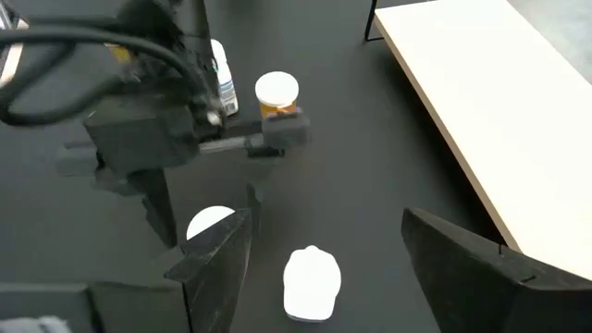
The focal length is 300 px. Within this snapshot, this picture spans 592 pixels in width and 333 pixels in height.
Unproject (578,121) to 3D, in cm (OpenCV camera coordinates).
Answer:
(30.5, -5.0, 32.2)

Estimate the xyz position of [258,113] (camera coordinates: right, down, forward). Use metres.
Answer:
(-0.049, -0.070, 0.382)

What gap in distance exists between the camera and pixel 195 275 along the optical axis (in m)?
0.061

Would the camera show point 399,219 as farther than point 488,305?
Yes

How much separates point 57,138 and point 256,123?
0.957ft

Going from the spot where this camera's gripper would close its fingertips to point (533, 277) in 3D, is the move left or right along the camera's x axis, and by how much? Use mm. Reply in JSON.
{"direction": "right", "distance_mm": 36}

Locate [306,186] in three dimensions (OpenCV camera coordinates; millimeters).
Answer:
(10, 20, 333)

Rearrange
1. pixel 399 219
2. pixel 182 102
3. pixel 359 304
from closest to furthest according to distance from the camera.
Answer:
pixel 182 102, pixel 359 304, pixel 399 219

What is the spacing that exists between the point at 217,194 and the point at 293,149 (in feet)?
0.332

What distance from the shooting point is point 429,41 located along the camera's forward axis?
38.3 centimetres

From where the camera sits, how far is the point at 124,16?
5.59 inches

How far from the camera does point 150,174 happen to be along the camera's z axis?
0.237m

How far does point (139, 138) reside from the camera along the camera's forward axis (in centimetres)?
16.6

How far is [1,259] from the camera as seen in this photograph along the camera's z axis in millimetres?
291

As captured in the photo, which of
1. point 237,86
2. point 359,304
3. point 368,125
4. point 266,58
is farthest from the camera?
point 266,58

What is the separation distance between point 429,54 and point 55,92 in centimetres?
49.1

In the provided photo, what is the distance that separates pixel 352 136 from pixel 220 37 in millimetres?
258

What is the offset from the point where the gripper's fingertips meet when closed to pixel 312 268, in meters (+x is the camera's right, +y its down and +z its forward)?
(0.000, 0.053, 0.103)

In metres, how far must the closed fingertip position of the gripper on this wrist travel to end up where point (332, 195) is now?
0.221

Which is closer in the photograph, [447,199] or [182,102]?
[182,102]

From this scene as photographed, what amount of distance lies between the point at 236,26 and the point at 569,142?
453mm

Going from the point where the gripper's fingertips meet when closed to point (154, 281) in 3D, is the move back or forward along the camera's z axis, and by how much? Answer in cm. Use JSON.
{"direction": "back", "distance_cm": 5.3}

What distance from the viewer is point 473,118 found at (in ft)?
1.062

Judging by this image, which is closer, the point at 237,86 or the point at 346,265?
the point at 346,265

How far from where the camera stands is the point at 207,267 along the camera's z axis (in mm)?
67

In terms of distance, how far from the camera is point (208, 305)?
68 mm

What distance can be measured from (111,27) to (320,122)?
0.853 feet
